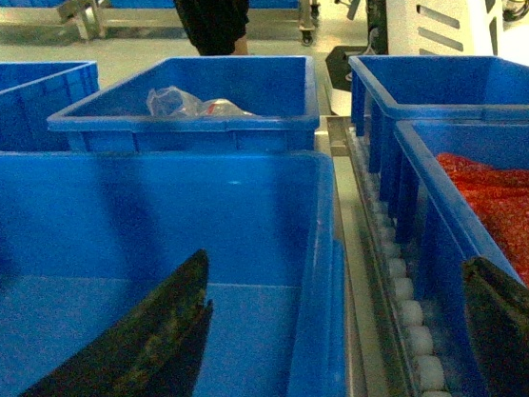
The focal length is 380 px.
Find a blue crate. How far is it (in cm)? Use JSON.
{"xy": [107, 128], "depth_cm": 48.1}
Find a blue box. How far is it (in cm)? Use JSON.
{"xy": [95, 228], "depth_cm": 41.0}
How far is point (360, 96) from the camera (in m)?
0.84
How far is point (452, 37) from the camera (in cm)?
129.9
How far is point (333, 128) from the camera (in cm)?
98.6
